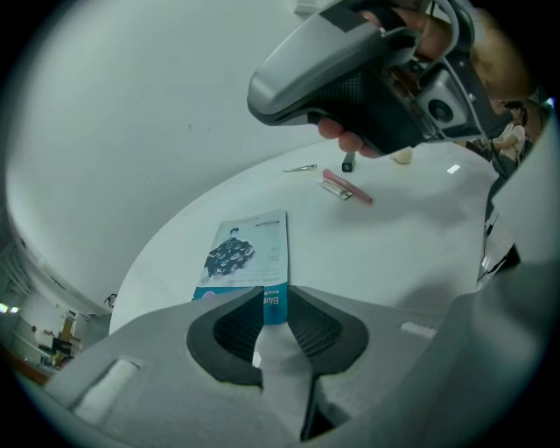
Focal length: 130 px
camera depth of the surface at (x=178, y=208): 18.8 inches
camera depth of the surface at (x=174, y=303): 5.2 inches
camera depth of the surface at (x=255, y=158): 17.9 inches
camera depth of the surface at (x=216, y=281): 5.6 inches
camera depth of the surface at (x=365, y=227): 5.3 inches
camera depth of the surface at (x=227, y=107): 13.1 inches
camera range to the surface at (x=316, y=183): 9.2 inches
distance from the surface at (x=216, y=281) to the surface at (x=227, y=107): 19.3 inches
